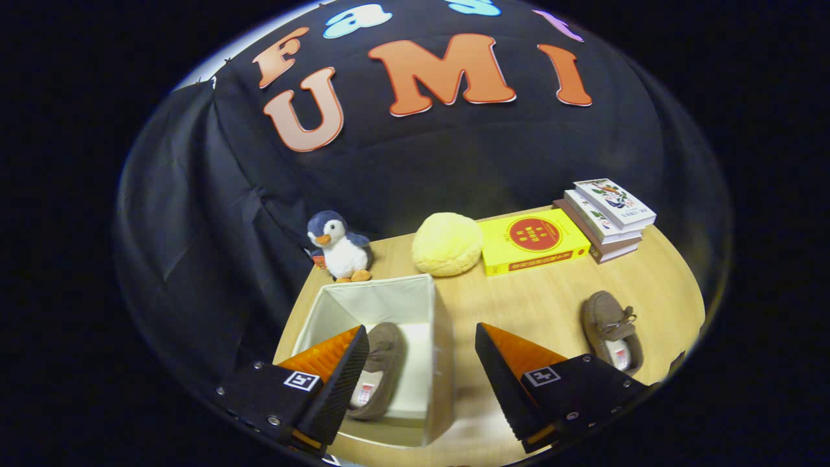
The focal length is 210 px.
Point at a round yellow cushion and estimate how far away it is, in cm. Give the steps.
Position in the image: (447, 244)
Edges: (411, 244), (484, 244)
Span in pixels = 484 - 411 = 73 px
Real span ≈ 15.8 cm
Distance from the camera = focal length × real span / span in pixels = 210 × 15.8 / 73 = 45.5 cm
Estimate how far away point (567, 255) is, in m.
0.409
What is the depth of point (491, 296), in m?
0.414
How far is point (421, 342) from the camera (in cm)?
35.4
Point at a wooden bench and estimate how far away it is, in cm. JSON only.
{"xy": [532, 305], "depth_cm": 36.5}
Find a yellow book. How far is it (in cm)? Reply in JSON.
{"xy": [535, 241], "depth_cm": 45.0}
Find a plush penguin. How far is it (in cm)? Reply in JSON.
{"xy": [340, 246], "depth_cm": 49.5}
